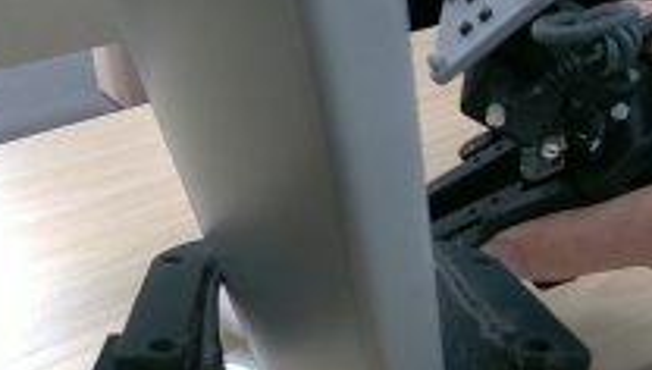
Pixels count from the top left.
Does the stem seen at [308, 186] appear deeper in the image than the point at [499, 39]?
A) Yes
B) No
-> B) No
